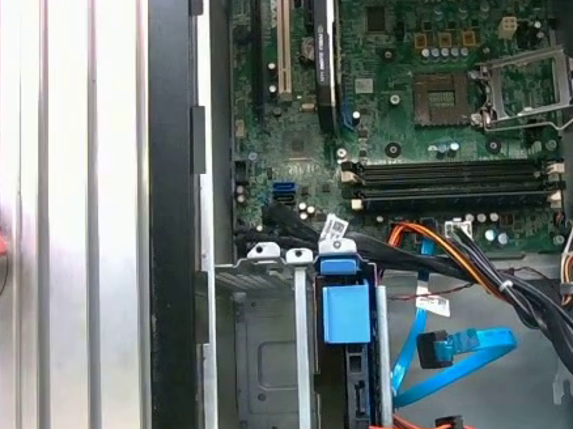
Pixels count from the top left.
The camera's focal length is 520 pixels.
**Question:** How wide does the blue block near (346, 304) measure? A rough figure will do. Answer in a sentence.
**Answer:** The true width of the blue block near (346, 304) is 2 cm.

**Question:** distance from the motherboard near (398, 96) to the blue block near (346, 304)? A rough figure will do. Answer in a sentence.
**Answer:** Measured in 3D, the distance from the motherboard near (398, 96) to the blue block near (346, 304) is 22 cm.

